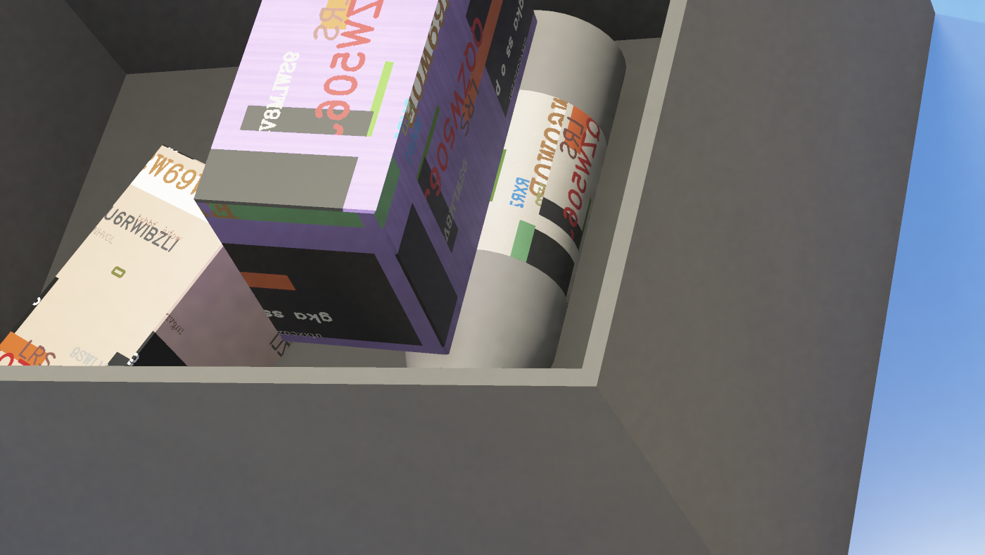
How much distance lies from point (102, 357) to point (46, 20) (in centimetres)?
21.2

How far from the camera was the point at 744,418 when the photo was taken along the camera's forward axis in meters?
0.647

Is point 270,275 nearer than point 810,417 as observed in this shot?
No

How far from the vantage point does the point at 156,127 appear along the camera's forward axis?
0.998 m

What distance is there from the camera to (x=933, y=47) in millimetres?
849

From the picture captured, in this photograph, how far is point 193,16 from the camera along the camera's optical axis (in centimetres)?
97.3

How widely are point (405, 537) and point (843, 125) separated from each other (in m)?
0.217

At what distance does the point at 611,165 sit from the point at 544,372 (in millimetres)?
331

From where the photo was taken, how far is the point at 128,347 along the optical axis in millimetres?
829

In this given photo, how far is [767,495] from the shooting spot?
665 mm

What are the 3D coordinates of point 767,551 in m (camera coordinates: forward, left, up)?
(0.664, -0.086, -0.085)

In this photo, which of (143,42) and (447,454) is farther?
(143,42)

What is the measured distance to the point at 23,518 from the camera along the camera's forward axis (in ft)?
2.390

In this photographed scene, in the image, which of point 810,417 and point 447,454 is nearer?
point 447,454

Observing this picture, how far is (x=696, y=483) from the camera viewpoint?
1.998 feet

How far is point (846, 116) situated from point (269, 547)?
0.250m

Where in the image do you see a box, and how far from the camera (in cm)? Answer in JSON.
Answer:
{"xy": [365, 162], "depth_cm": 71.1}

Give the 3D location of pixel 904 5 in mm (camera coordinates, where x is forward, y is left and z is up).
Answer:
(816, -158, 104)
